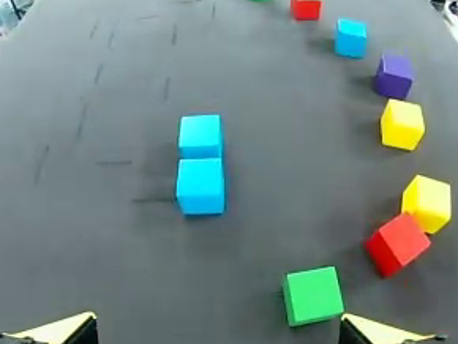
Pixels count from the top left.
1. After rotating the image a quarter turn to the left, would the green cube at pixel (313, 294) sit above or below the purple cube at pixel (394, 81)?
Below.
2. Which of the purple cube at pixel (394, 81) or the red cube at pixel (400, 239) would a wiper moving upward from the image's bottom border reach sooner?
The red cube.
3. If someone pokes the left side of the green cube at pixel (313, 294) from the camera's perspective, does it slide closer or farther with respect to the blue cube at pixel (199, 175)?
Farther.
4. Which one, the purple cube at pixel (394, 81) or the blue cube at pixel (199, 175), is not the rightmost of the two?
The blue cube.
